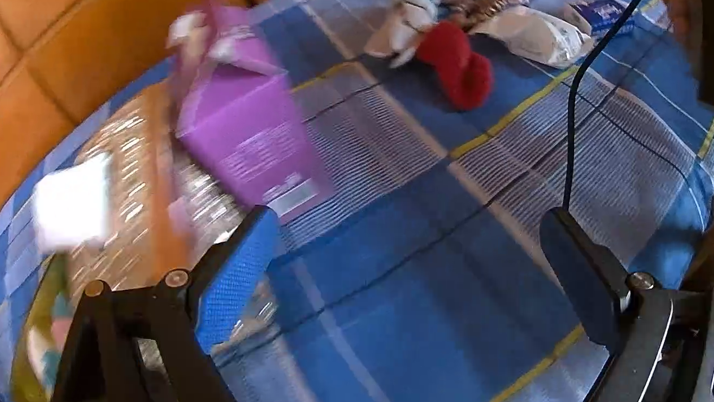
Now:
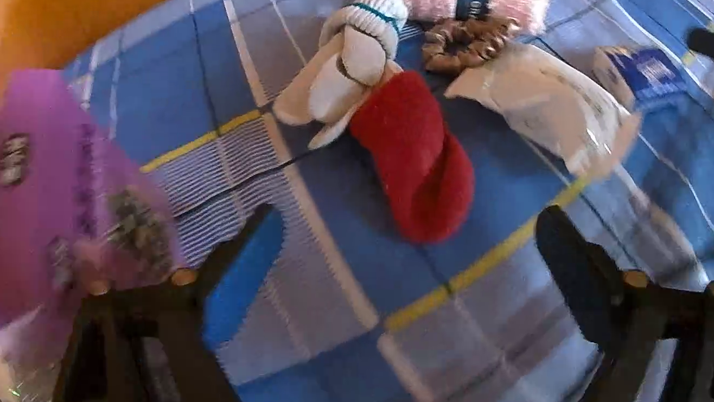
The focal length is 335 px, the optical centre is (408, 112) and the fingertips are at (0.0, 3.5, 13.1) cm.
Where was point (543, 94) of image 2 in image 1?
[526, 24]
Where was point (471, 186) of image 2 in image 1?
[491, 74]
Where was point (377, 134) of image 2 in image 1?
[432, 52]
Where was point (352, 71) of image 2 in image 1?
[413, 24]
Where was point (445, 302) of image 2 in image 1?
[487, 141]
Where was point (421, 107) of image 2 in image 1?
[456, 36]
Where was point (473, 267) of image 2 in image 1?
[501, 121]
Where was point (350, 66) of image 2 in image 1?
[411, 21]
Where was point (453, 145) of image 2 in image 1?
[477, 56]
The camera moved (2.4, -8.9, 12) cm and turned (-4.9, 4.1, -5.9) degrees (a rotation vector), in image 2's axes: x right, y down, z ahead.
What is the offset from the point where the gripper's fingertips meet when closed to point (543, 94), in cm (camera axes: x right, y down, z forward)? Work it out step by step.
In image 1: (526, 24)
Lens distortion: too large to triangulate
Estimated depth ≈ 17.8 cm
Right of the camera ≈ 7.6 cm
Down from the camera ≈ -1.0 cm
Offset = (right, down, depth) - fingertips = (7.6, -1.0, 17.8) - (0.0, 3.5, 13.1) = (7.6, -4.5, 4.7) cm
Between the fingers? no
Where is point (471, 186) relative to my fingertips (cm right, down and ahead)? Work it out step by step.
In image 1: (491, 74)
Lens distortion: small
Corrected for the turn = (491, 74) rotated by (4.9, -4.1, 5.9) degrees = (472, 53)
Parallax in y = 53 - 186 = -133 px
Pixels from centre = 53 - 112 = -59 px
Depth = (focal length · move down - pixels from centre · move ahead) / parallax = (335 · (-8.9) - (-59) · 12) / (-133) = (-2981.5 - (-708)) / (-133) = -2273.5 / (-133) = 17.1 cm
Right of the camera = (x - centre x) · depth / focal length = (471 - 408) · 17.1 / 335 = 3.2 cm
Down from the camera = (y - centre y) · depth / focal length = (186 - 112) · 17.1 / 335 = 3.8 cm
Offset = (right, down, depth) - fingertips = (3.2, 3.8, 17.1) - (0.0, 3.5, 13.1) = (3.2, 0.3, 4.0) cm
Between the fingers? no
